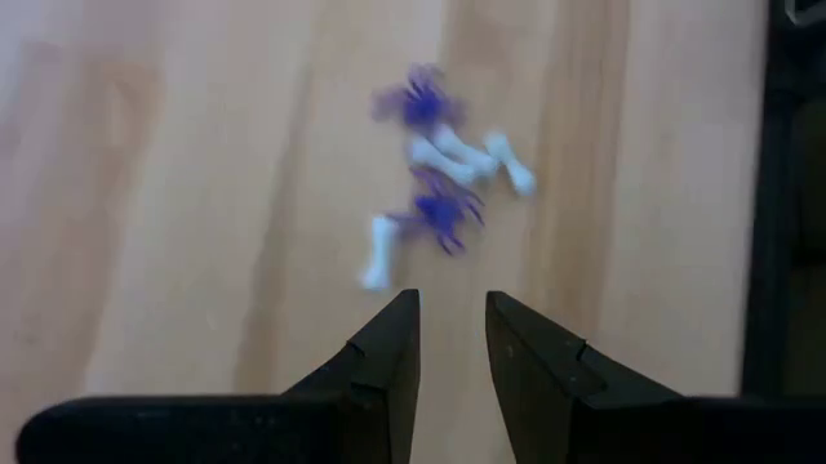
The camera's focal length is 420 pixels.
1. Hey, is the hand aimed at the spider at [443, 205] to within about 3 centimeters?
yes
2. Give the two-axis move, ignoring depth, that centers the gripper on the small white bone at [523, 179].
right: 2.8 centimeters, then up: 2.3 centimeters
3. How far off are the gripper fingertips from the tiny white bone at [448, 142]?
6.6 centimeters
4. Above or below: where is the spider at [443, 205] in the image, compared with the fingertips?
above
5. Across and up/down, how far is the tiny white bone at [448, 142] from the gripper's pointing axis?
right: 0.1 centimeters, then up: 3.6 centimeters
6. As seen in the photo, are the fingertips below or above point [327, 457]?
above
